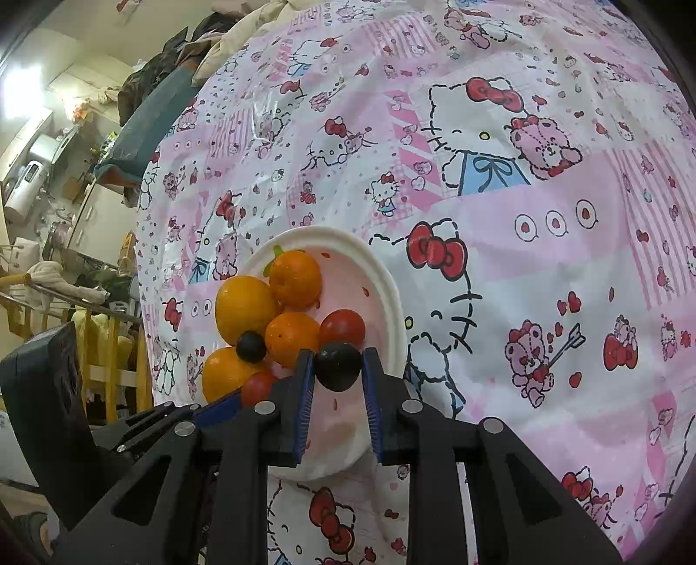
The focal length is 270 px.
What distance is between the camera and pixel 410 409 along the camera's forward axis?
7.7 cm

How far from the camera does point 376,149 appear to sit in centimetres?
21.3

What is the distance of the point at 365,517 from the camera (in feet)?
0.432

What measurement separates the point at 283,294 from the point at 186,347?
174mm

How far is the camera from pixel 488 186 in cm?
14.7

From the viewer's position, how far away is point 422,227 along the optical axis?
0.550 ft

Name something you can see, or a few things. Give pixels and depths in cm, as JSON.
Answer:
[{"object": "smaller tomato", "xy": [342, 328], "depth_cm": 17.1}, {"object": "small orange", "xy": [292, 339], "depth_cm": 17.6}, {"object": "pink cartoon-cat cloth", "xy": [522, 217], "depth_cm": 12.9}, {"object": "plate", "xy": [387, 278], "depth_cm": 15.8}]

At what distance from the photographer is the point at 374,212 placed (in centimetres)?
19.7

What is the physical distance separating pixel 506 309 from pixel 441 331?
1.58 inches

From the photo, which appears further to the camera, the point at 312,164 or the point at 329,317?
the point at 312,164

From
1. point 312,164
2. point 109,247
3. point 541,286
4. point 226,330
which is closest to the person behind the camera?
point 541,286

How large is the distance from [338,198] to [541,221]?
0.528 feet

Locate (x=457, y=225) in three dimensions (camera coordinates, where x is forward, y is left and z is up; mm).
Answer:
(152, -75, 40)

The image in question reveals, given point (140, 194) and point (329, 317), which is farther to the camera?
point (140, 194)

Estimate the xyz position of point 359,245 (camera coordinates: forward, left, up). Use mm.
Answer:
(179, -15, 30)

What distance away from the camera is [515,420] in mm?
116

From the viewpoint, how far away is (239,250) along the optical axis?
276 mm

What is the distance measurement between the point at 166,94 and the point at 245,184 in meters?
0.490
